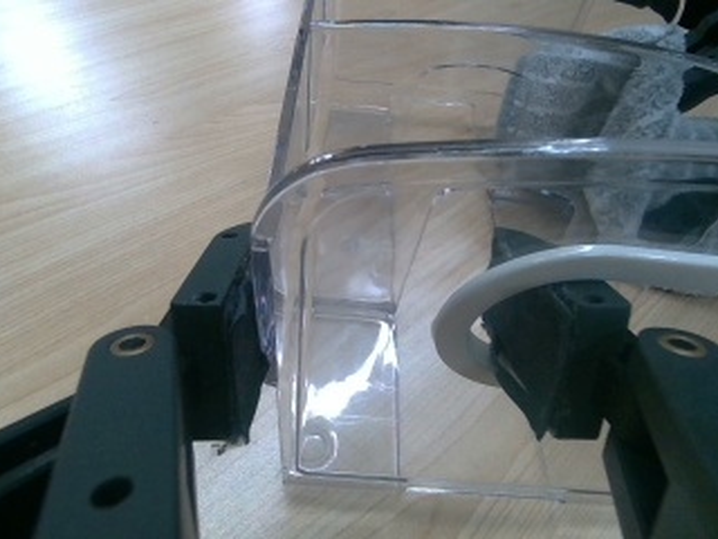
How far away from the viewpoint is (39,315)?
0.199 meters

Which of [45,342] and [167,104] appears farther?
[167,104]

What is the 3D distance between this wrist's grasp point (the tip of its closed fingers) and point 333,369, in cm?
10.0

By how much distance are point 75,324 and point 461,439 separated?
16.3 cm

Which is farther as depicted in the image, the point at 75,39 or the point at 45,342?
the point at 75,39

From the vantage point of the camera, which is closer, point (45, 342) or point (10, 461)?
point (10, 461)

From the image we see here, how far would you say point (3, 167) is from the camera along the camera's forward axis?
252 millimetres

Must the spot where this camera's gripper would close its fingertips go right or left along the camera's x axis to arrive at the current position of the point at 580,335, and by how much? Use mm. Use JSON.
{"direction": "right", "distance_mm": 28}

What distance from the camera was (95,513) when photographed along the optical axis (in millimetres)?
47

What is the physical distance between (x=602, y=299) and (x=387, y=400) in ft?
0.423

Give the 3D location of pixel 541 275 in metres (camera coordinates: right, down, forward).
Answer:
(0.032, 0.001, 0.086)

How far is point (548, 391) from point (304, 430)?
0.121 meters

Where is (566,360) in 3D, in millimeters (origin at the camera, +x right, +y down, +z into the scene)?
(34, 15, 80)

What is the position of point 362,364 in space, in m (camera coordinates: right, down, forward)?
(0.001, 0.040, 0.204)

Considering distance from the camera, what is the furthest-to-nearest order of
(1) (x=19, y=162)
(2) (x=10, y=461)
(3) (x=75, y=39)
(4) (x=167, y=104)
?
(3) (x=75, y=39) → (4) (x=167, y=104) → (1) (x=19, y=162) → (2) (x=10, y=461)

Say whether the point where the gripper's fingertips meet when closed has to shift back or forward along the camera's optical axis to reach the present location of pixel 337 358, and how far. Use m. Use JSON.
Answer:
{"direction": "forward", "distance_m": 0.093}

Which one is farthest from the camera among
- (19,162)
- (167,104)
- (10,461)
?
(167,104)

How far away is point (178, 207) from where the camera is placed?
247 mm

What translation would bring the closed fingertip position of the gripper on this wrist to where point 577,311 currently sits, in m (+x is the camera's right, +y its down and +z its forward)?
(0.027, 0.005, -0.035)

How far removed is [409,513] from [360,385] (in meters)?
0.051

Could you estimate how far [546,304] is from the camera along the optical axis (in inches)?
3.35

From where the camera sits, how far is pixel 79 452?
5.4 cm

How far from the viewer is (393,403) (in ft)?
0.640

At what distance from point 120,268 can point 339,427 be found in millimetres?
123

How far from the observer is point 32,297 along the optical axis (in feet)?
0.671

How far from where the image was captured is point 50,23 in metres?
0.350

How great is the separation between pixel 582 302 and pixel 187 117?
277mm
